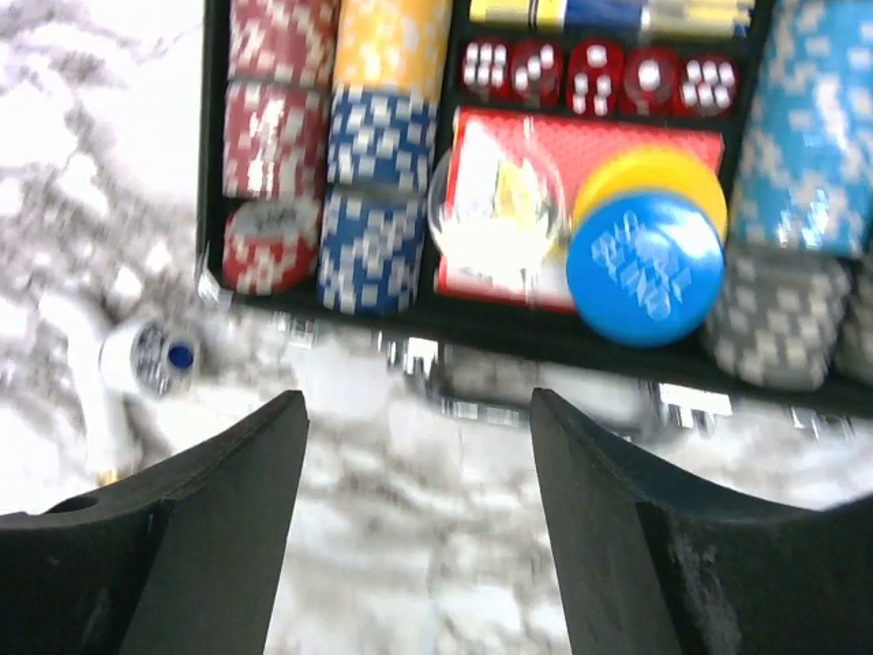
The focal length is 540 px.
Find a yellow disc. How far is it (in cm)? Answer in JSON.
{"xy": [392, 41], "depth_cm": 17.8}
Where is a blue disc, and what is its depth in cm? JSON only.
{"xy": [644, 258], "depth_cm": 17.6}
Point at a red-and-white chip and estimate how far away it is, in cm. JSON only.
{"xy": [283, 40], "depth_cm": 18.8}
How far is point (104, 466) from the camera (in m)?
0.27
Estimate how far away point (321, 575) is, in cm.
28.0
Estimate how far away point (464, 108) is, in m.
0.20
